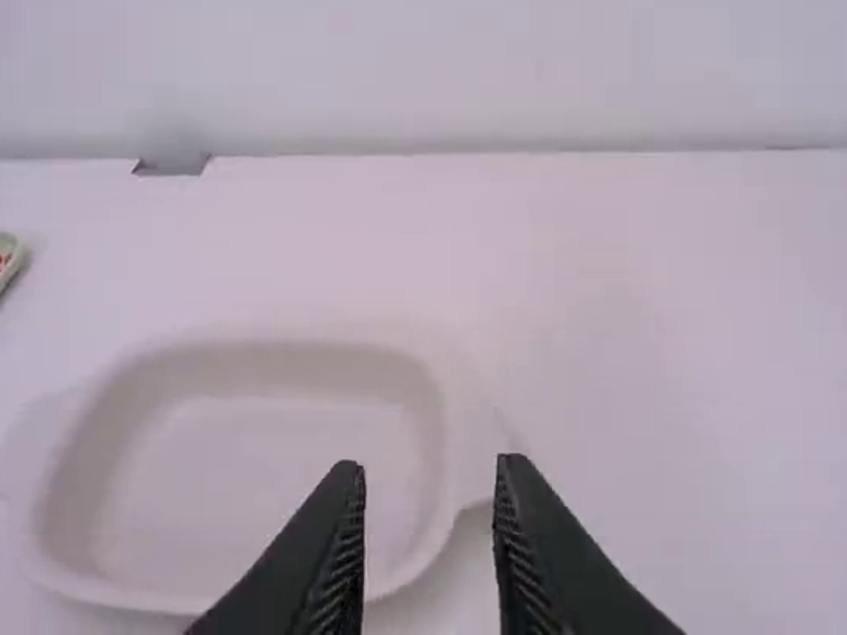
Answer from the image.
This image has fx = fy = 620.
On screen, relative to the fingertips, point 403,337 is higher.
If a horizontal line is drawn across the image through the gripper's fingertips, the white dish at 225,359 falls above it.
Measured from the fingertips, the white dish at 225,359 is 27 centimetres away.
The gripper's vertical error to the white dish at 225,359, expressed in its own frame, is 12 centimetres down.
